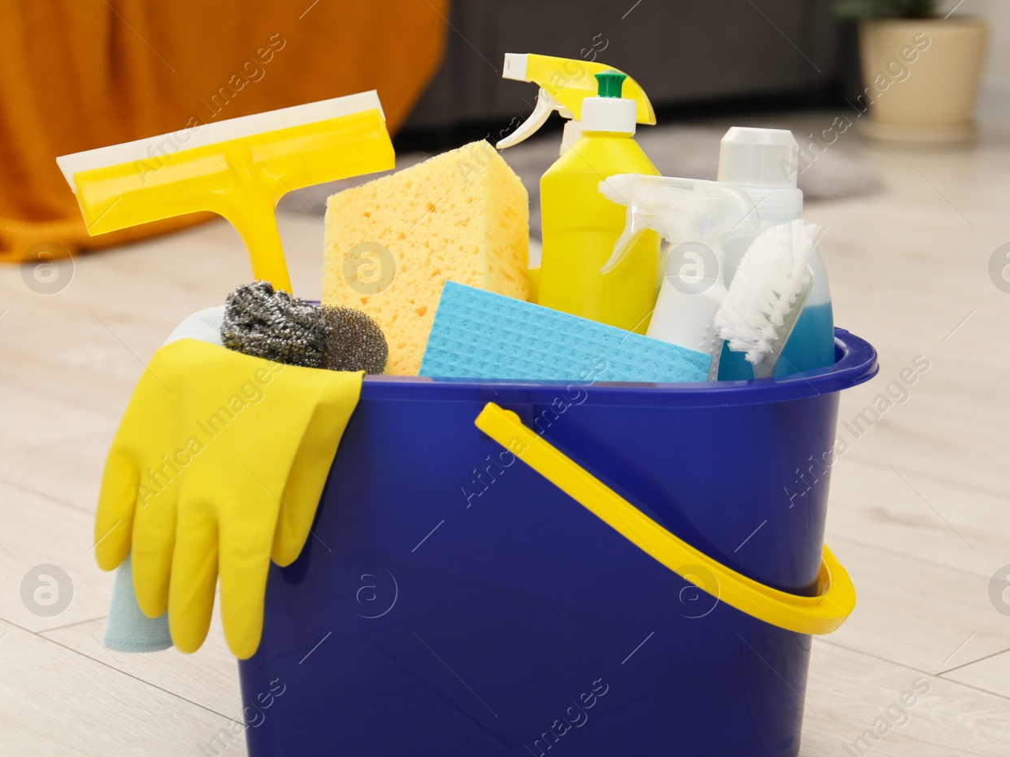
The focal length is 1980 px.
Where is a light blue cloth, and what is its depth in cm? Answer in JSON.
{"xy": [123, 593], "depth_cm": 119.5}
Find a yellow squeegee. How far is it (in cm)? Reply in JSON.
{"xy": [232, 170], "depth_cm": 123.5}
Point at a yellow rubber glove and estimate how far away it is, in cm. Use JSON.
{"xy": [217, 481], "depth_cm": 111.0}
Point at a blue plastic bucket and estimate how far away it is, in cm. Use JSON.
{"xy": [550, 592], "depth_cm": 115.1}
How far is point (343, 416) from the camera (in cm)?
110.5
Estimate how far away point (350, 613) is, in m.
1.165
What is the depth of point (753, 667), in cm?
118.4
